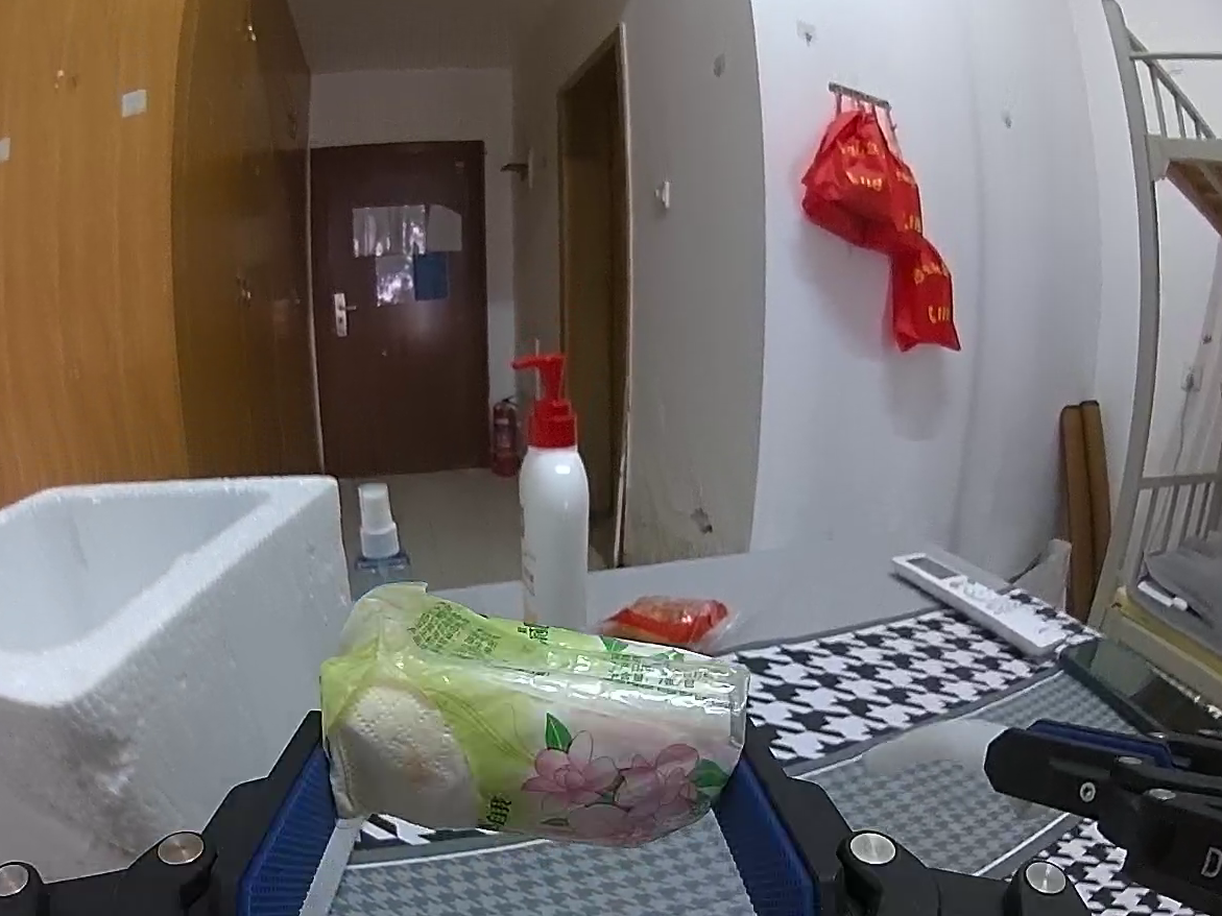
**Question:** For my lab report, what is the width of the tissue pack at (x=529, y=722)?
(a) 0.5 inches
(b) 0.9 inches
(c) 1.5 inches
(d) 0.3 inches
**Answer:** c

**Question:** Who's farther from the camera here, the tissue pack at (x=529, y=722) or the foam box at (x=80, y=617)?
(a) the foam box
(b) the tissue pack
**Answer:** a

